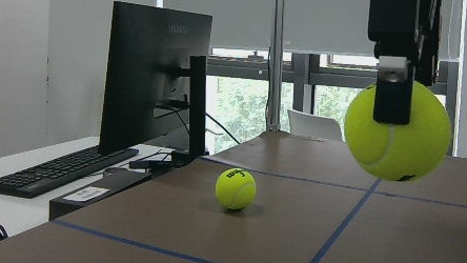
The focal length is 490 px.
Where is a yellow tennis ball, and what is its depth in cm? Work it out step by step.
Position in the image: (396, 153)
Opposite edges: (346, 136), (450, 128)
Apparent size = √((450 − 346)² + (136 − 128)²) = 104 px
True size ≈ 6.5 cm
Distance = focal length × true size / apparent size = 490 × 6.5 / 104 = 30.6 cm
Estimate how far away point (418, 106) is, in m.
0.300
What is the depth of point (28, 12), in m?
2.113
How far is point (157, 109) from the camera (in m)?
1.163
